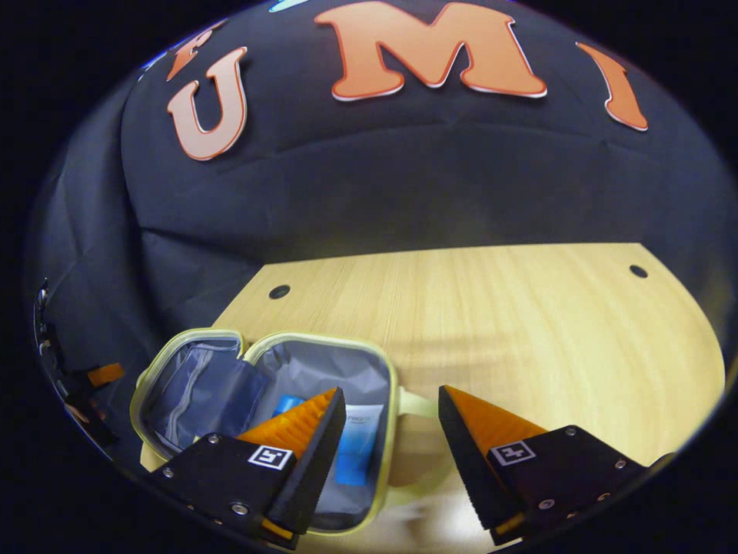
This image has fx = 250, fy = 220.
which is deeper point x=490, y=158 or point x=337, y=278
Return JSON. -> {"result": "point x=337, y=278"}
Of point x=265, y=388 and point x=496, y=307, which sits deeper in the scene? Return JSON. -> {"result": "point x=496, y=307"}
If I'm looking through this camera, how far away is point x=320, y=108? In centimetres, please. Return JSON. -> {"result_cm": 32.0}
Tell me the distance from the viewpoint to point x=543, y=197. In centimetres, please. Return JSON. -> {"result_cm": 36.8}
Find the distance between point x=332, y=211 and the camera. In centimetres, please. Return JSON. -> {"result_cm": 49.1}
